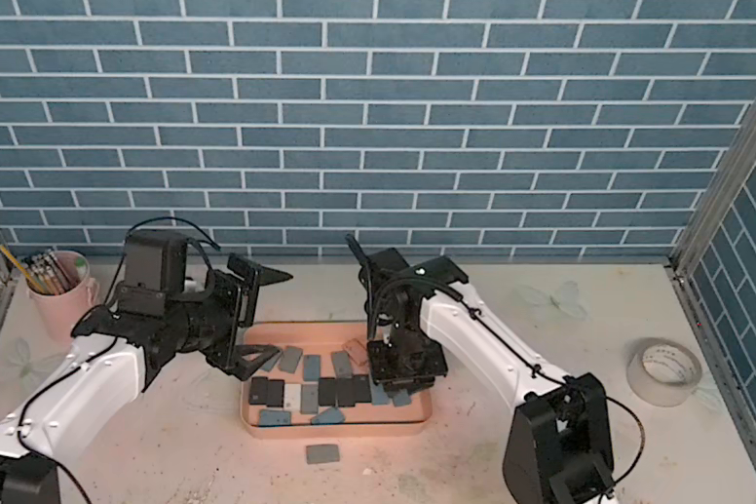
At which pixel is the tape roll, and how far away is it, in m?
(663, 373), 1.096 m
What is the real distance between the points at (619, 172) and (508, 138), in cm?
20.1
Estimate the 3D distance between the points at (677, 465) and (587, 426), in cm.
41.3
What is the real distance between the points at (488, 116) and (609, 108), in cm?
17.6
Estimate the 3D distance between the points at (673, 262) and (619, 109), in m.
0.35
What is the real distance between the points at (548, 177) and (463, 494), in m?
0.52
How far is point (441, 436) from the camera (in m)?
1.02
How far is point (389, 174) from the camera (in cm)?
112.8
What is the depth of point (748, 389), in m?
1.11
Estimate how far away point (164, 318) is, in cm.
71.9
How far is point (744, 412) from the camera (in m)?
1.11
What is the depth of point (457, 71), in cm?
99.6
